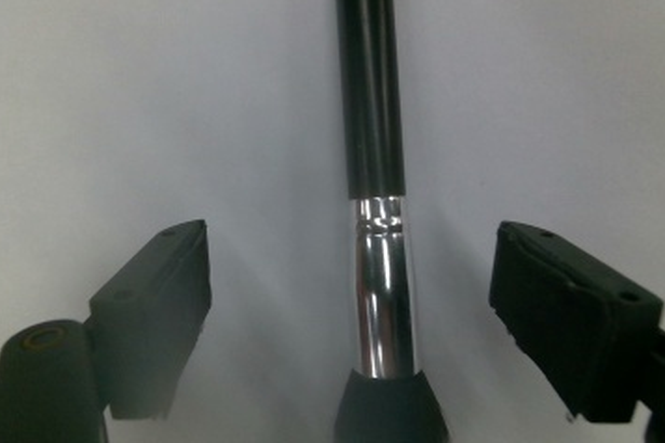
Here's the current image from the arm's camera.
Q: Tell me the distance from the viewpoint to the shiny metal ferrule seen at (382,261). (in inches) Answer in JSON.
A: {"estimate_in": 4.4}
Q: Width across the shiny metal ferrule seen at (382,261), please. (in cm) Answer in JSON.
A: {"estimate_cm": 1.6}
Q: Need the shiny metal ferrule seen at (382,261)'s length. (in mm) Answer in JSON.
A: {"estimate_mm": 49}
